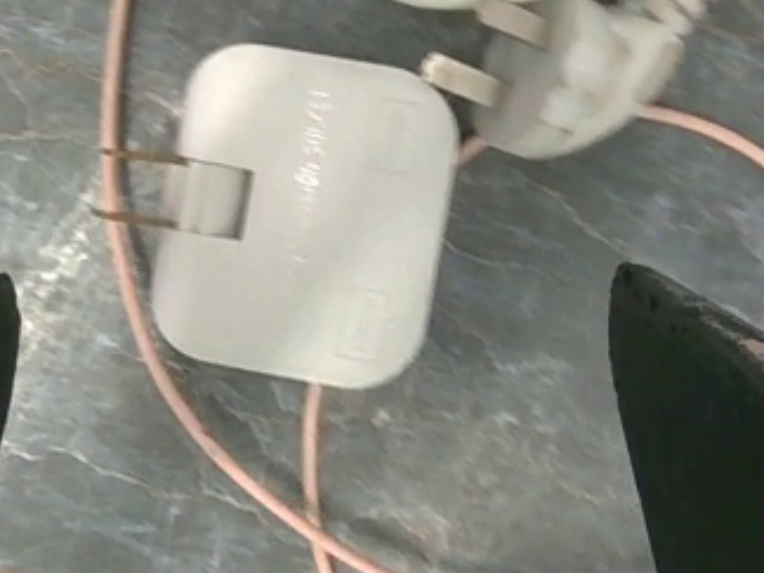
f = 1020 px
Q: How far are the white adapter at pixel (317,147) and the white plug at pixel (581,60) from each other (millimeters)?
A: 53 millimeters
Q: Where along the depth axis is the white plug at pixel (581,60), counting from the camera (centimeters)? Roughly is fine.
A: 19 centimeters
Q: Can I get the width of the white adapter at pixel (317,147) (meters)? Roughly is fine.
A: 0.06 meters
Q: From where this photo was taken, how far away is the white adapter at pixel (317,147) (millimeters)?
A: 202 millimeters
